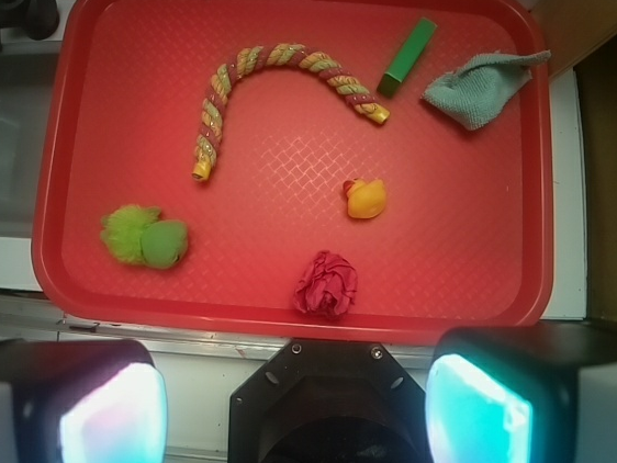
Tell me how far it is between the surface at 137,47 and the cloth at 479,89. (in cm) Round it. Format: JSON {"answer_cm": 28}
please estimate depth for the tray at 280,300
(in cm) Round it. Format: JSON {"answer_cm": 28}
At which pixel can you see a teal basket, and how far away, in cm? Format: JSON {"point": null, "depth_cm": null}
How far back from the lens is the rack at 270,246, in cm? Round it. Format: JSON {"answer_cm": null}
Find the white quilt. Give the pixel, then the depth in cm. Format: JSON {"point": null, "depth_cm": null}
